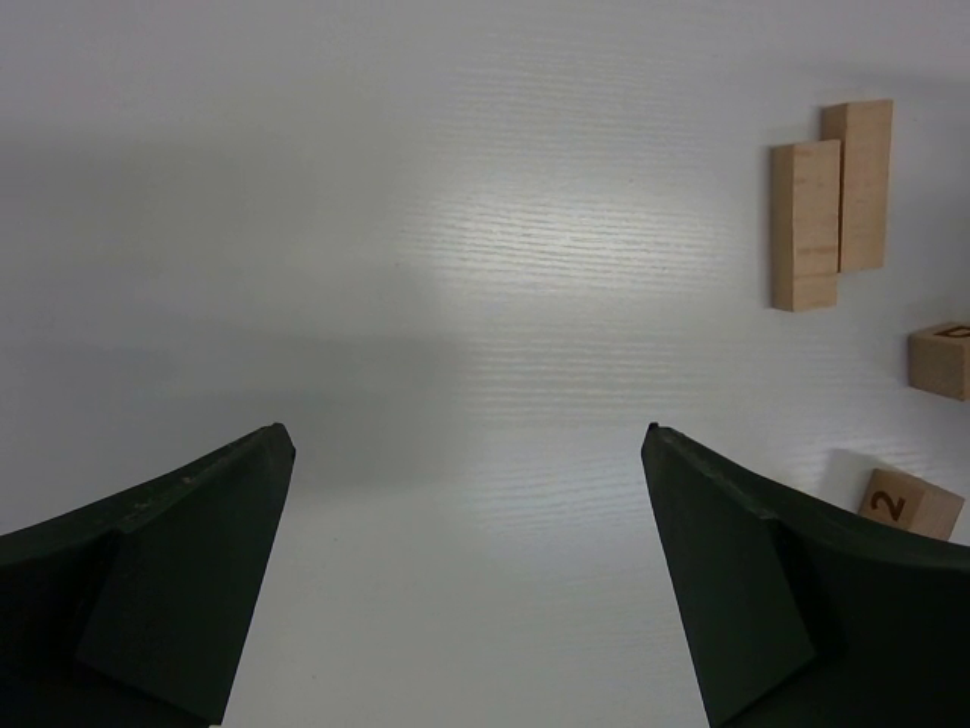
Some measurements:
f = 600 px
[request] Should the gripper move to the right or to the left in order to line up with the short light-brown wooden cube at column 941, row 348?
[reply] Right.
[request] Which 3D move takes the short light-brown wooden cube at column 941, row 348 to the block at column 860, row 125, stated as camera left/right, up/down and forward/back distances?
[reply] 0.061 m left, 0.098 m up, 0.033 m back.
